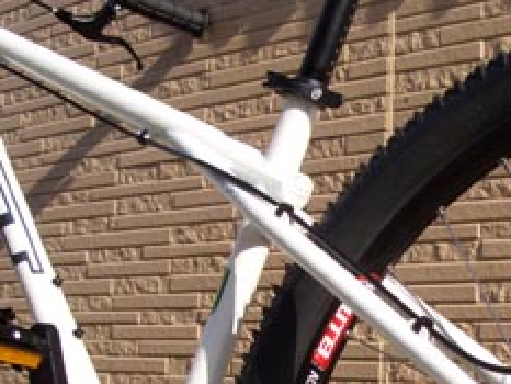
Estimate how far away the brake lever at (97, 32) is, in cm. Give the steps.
Opposite edges: (51, 11), (143, 65)
Physical size ≈ 14.1 cm
Size in pixels = √((143 - 51)² + (65 - 11)²) = 107 px
Focal length ≈ 1110 px
Distance from the camera = focal length · physical size / size in pixels = 1110 · 14.1 / 107 = 146.3 cm
